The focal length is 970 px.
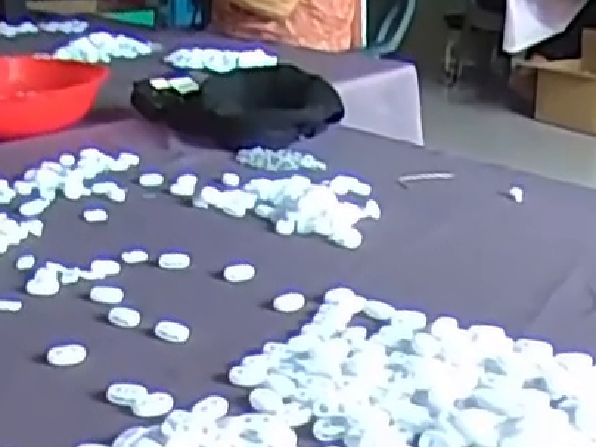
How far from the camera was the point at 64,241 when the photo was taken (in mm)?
779

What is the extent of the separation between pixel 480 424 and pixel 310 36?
128.1 centimetres

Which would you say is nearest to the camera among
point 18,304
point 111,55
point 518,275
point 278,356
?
point 278,356

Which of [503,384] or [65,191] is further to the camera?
[65,191]

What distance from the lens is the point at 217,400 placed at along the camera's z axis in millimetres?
542

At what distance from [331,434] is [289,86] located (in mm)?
668

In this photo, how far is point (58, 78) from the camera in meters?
1.185

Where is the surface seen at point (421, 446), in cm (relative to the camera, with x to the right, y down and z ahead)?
(6.4, 11.6, 51.1)

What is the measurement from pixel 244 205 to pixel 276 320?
232mm

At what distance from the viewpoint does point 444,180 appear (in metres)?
0.966

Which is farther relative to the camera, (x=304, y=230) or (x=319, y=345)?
(x=304, y=230)

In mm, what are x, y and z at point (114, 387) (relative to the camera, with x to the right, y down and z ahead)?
(-105, 94, 557)

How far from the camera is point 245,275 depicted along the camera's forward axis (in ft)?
2.344

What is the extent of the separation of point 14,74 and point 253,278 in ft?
1.978

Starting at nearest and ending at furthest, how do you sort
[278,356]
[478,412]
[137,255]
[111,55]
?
[478,412] → [278,356] → [137,255] → [111,55]

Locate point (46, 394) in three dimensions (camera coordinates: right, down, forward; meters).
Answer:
(-0.145, 0.099, 0.561)

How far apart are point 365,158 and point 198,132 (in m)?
0.201

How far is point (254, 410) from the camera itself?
1.759 feet

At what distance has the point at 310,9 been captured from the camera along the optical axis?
1.694 m

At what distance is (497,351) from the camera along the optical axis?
23.63 inches

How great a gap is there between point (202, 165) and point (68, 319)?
0.348 m

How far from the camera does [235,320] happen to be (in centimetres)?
65.1

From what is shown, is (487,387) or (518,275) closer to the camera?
(487,387)
